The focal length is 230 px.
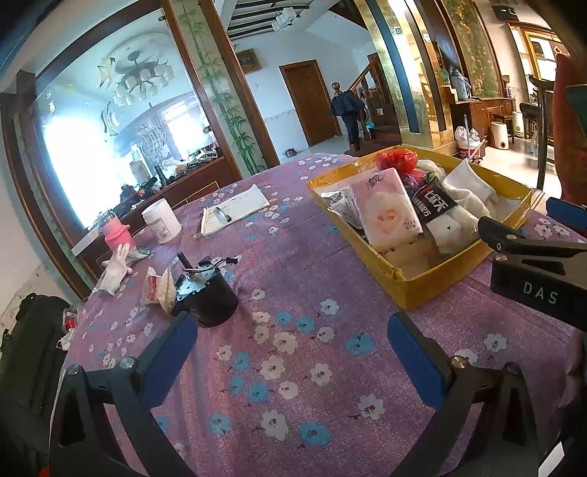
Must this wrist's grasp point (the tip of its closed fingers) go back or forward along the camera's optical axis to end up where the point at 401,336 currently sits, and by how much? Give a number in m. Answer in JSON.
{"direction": "back", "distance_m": 0.042}

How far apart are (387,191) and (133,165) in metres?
1.52

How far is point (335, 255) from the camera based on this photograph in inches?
11.01

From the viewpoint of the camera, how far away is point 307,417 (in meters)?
0.13

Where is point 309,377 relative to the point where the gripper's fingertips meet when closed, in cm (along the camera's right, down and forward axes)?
(1.4, 7.1, 3.2)

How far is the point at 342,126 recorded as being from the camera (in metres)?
4.63

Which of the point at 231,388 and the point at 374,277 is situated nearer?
the point at 231,388

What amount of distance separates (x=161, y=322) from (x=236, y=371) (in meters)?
0.17

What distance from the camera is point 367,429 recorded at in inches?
4.35

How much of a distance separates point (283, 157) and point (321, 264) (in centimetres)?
468.7

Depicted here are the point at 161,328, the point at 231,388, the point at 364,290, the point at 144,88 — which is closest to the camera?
the point at 231,388

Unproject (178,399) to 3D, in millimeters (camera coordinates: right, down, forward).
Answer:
(-117, 155, 170)

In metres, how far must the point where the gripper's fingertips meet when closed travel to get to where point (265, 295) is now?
0.14

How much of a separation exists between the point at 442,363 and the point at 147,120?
63.11 inches

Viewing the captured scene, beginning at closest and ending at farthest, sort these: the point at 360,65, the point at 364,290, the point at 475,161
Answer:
the point at 364,290
the point at 475,161
the point at 360,65

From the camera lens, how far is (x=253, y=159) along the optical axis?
139.9 cm

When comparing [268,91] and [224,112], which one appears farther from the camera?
[268,91]

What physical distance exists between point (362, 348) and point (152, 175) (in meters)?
1.49

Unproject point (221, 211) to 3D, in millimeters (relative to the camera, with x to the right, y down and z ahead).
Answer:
(-189, -95, 568)

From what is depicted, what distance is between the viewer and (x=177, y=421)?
149 millimetres

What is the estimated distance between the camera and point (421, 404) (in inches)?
4.28

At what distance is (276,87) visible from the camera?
12.782ft

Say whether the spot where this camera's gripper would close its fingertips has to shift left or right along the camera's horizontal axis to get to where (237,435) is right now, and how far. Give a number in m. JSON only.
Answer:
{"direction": "left", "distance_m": 0.045}

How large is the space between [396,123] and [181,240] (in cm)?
324.0

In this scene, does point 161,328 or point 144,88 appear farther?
point 144,88

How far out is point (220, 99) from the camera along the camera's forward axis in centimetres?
113.9

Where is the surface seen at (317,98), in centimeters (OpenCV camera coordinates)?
(56.1, -339.9, 428.8)
